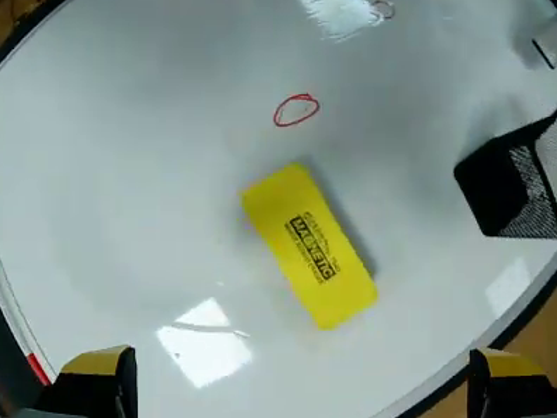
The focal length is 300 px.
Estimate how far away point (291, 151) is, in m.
0.219
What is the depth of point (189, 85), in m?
0.212
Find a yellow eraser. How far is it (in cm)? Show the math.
Pixel: (287, 210)
Opposite edges: (268, 177), (351, 314)
Size in the image = √((351 − 268)² + (314 − 177)²) = 160 px
Physical size ≈ 10.6 cm
Distance = focal length × physical size / size in the image = 300 × 10.6 / 160 = 19.9 cm
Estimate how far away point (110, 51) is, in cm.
20.6
